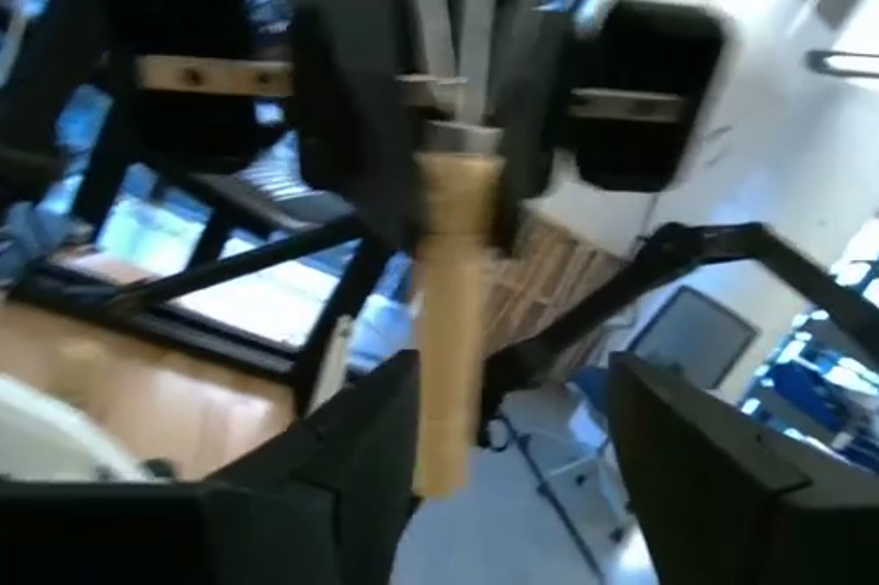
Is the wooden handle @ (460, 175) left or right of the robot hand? left
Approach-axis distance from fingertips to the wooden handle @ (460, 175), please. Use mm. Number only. 22
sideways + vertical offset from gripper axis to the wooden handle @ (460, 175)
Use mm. left: 10, then up: 35
